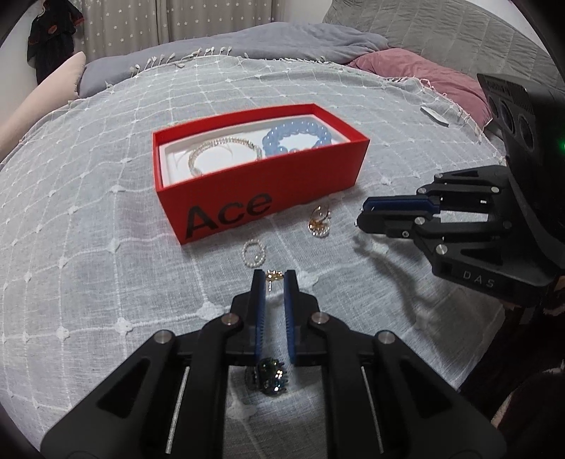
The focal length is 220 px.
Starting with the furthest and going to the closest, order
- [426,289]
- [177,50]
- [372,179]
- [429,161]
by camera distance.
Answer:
[177,50], [429,161], [372,179], [426,289]

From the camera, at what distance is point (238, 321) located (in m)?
0.078

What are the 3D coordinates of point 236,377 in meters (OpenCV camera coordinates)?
(-0.022, 0.093, 0.105)

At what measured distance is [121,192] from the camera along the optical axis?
186mm

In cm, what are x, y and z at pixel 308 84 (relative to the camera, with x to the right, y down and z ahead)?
(8.5, -33.2, 44.0)

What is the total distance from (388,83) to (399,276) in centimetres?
68.0

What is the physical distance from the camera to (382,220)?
137 mm

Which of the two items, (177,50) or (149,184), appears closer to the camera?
(149,184)

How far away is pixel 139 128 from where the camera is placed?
278mm

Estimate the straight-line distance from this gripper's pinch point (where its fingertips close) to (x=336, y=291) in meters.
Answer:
0.049

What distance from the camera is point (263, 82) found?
0.430 metres

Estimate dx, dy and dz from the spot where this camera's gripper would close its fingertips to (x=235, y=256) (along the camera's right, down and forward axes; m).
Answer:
(-0.028, -0.010, 0.028)

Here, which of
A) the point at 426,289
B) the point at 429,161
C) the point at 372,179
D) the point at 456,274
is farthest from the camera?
the point at 429,161

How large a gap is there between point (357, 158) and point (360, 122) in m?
0.197

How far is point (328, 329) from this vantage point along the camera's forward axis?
71 millimetres

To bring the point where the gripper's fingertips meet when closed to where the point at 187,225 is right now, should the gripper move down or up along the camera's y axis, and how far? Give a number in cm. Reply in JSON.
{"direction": "up", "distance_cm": 3.3}

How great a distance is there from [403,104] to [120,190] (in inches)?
25.83

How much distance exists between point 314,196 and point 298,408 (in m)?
0.169

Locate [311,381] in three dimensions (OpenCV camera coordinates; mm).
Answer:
(23, 96, 105)

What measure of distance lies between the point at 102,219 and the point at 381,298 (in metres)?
0.255

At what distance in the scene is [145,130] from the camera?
0.895 ft

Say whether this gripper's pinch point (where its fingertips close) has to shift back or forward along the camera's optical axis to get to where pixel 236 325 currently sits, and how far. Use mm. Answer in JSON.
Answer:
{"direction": "back", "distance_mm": 55}

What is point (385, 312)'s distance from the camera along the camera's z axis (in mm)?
132

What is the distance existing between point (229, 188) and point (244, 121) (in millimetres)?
100

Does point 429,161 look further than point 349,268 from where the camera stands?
Yes

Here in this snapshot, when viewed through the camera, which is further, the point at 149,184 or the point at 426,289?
the point at 149,184

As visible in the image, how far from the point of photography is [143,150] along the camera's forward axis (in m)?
0.240
